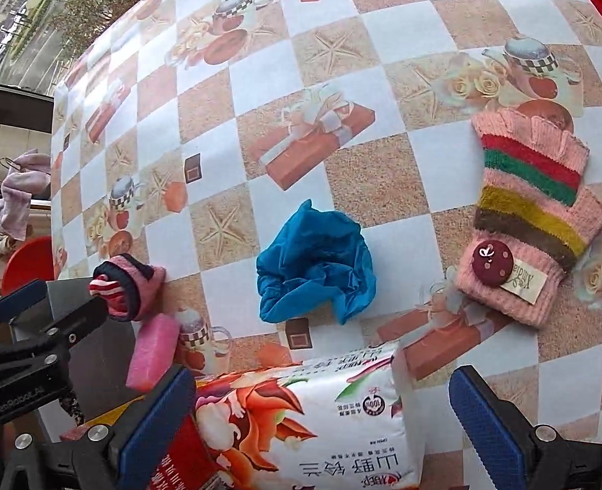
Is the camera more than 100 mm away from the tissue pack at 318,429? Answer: Yes
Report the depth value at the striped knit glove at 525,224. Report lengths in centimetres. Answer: 16.4 cm
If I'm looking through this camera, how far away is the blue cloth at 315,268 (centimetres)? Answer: 18.8 cm
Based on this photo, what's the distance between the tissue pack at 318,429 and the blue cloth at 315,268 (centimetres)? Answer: 9.8 cm
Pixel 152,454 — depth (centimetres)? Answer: 6.9 cm
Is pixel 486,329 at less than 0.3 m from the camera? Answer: Yes
